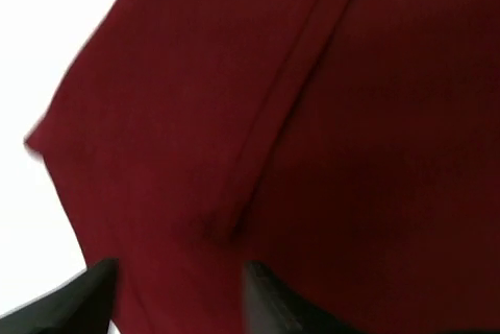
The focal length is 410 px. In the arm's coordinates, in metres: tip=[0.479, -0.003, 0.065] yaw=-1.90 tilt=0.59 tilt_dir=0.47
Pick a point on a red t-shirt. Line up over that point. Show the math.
Red t-shirt: pixel (369, 156)
Going straight down, the gripper lands at: (213, 231)
Error right in the picture: about 0.055 m
Error up in the picture: about 0.040 m
Picture right, in the arm's axes = (cos(yaw), sin(yaw)) = (cos(-1.90), sin(-1.90)) = (-0.323, -0.946)
Picture up, in the arm's axes = (-sin(yaw), cos(yaw)) = (0.946, -0.323)
Move = error right * picture right + error up * picture up = 0.055 * (-0.323, -0.946) + 0.040 * (0.946, -0.323) = (0.020, -0.065) m
New position = tip + move = (0.479, -0.003) + (0.020, -0.065) = (0.499, -0.068) m
Length of the move = sqrt(0.020^2 + (-0.065)^2) = 0.068 m
Already lined up (within 0.02 m)? 0.068 >= 0.02, so no
